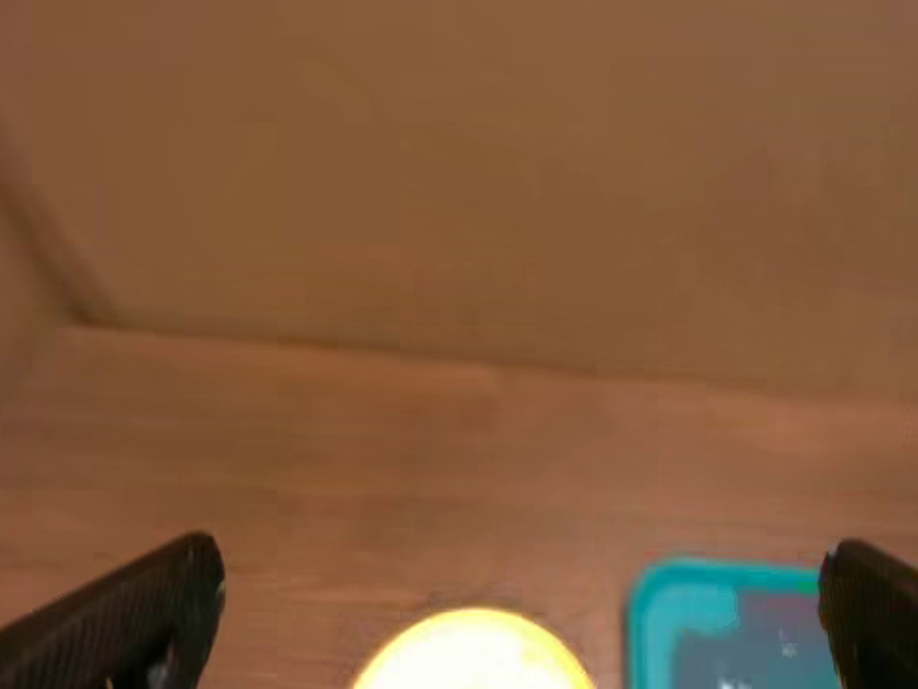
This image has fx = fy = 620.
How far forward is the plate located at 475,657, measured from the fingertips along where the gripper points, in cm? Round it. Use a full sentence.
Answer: The approach-axis offset between the TCP and the plate located at 475,657 is 24 centimeters.
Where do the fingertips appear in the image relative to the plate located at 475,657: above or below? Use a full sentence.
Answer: The fingertips appear above the plate located at 475,657 in the image.
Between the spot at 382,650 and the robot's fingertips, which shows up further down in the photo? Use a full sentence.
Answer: The spot at 382,650 is further down in the photo.
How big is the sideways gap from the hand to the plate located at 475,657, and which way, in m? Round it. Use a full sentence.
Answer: The side-to-side move that centers the gripper on the plate located at 475,657 is 0.04 meters to the left.
